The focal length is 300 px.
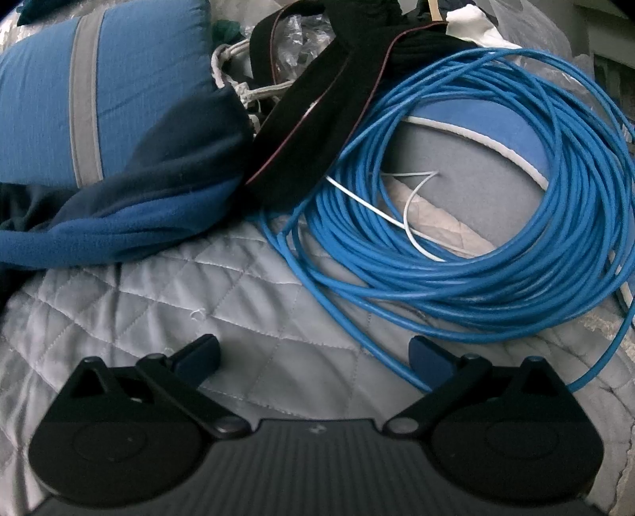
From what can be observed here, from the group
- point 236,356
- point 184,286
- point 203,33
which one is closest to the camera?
point 236,356

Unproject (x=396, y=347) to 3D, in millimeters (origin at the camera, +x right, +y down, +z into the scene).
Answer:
(41, 40, 147)

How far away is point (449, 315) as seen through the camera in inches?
5.88

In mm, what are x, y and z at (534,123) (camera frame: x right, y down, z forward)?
(148, -100, 143)

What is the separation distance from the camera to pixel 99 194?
178 mm

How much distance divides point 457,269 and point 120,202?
236mm

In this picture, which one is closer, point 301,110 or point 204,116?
point 204,116

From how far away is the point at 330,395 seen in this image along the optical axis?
12.2 cm

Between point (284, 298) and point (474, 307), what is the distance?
110 millimetres

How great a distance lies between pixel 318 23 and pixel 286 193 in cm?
29.4

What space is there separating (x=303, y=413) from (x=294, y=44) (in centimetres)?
40.3

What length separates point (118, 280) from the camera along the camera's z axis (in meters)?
0.17

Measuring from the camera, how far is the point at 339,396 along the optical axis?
0.12 meters

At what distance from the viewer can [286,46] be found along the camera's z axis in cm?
30.3

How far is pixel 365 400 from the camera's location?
0.12 m

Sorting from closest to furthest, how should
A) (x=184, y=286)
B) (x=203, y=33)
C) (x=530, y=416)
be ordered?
(x=530, y=416)
(x=184, y=286)
(x=203, y=33)

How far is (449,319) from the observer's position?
15.1 cm

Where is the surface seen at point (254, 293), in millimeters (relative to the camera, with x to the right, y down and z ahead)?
(-38, 14, 172)

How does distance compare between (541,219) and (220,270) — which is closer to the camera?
(541,219)

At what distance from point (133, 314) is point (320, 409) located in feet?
0.38

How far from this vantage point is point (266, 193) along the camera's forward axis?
0.26m

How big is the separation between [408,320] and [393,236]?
0.09 metres

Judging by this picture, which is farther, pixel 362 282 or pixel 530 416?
pixel 362 282
